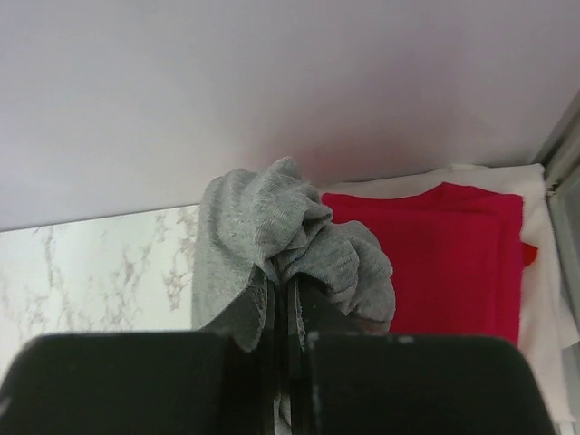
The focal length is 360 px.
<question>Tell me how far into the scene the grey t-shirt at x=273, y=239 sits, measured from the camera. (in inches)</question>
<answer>About 4.3 in</answer>
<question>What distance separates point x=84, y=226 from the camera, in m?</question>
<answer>About 0.543 m</answer>
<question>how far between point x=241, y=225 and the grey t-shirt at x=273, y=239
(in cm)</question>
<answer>About 2.1 cm</answer>
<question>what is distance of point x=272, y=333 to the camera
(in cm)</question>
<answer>About 7.6 cm</answer>
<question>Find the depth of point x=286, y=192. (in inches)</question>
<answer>About 4.8 in</answer>
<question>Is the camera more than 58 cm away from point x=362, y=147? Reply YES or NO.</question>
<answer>NO</answer>
